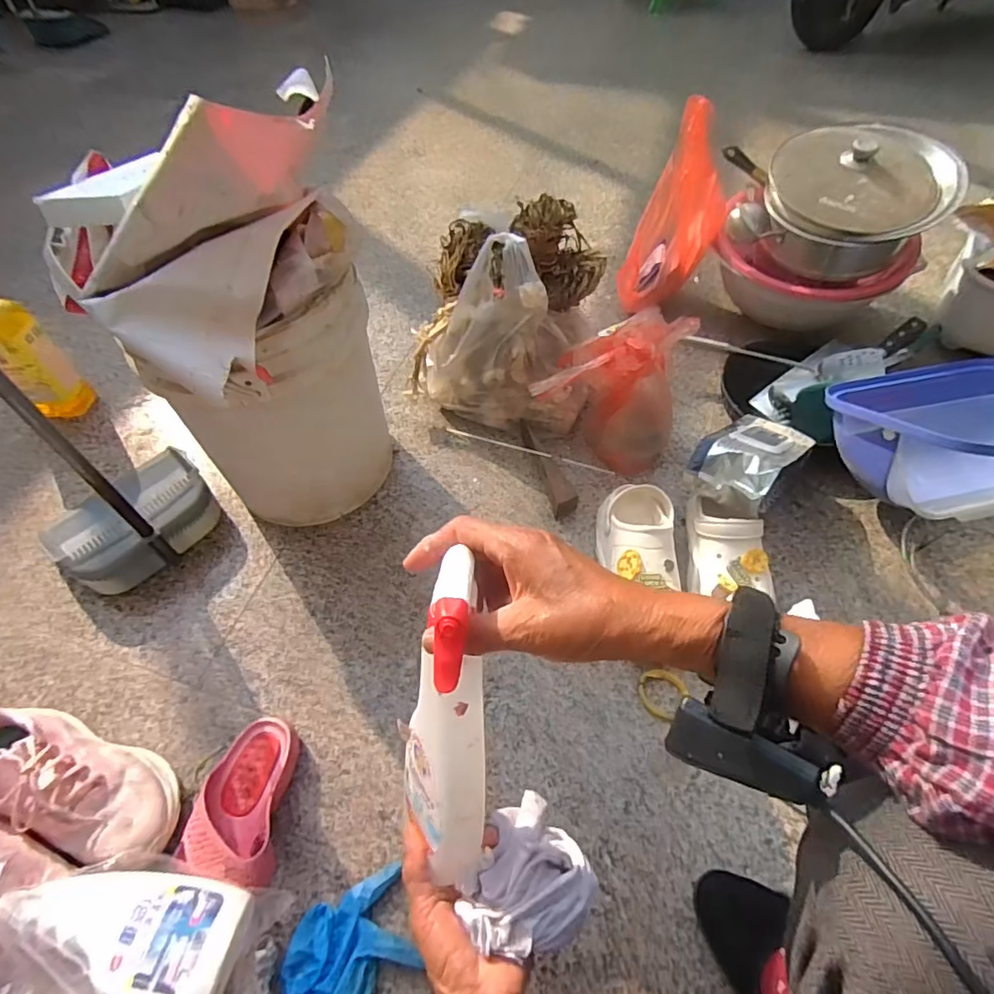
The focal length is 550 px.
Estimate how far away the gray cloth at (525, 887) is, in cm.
43.5
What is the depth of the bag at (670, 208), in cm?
106.1
